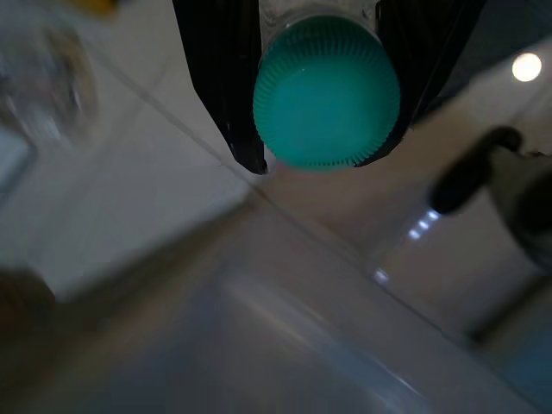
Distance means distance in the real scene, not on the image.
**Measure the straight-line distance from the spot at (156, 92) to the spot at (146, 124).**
About 63 mm.

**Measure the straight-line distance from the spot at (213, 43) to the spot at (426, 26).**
About 44 mm.

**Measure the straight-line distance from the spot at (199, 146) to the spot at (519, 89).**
About 566 mm.

